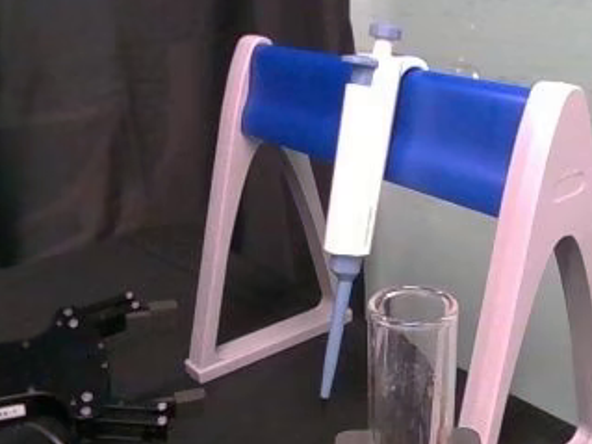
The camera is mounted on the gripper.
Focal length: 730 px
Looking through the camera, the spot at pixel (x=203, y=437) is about 55.8 cm away.
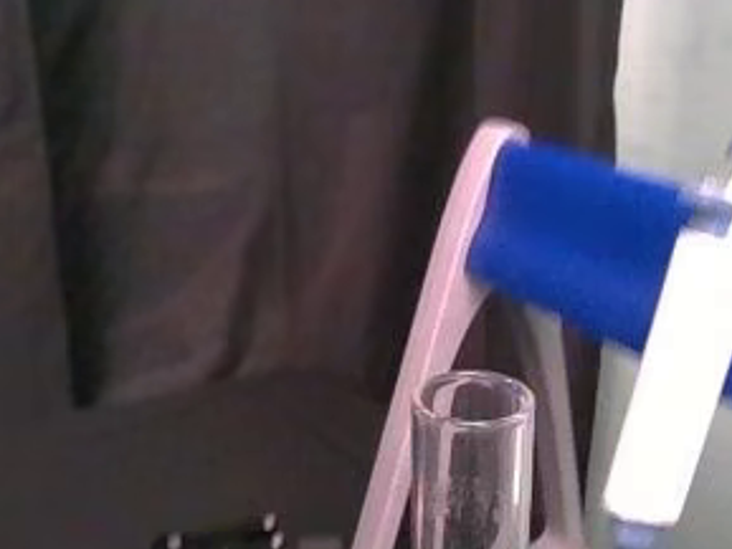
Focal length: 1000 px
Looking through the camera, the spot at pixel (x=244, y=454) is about 73.7 cm away.
